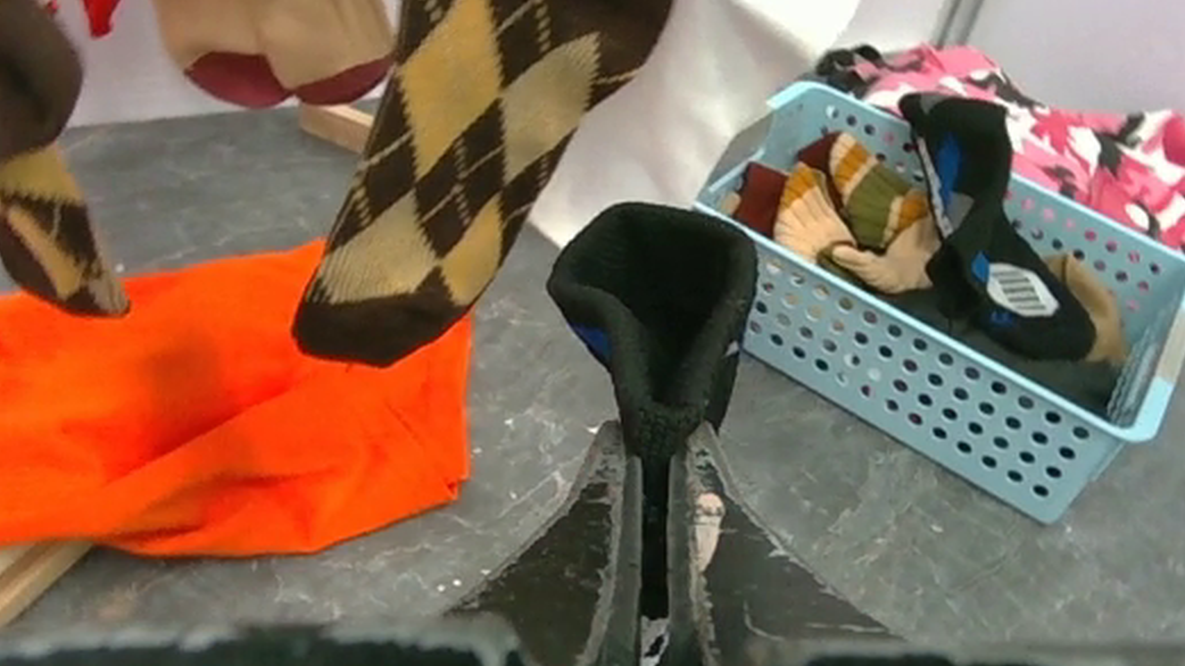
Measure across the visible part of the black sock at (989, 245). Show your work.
True span ≈ 17.4 cm
Edge pixels: (930, 94), (1034, 359)
Span in pixels = √((1034 - 930)² + (359 - 94)²) = 285 px
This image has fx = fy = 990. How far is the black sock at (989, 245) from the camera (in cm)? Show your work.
Distance from the camera = focal length × true span / span in pixels = 990 × 17.4 / 285 = 60.4 cm
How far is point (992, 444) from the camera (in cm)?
51.7
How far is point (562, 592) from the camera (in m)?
0.08
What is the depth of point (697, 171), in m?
0.34
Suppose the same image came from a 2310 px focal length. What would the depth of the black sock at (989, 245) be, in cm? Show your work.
Distance from the camera = focal length × true span / span in pixels = 2310 × 17.4 / 285 = 141.0 cm
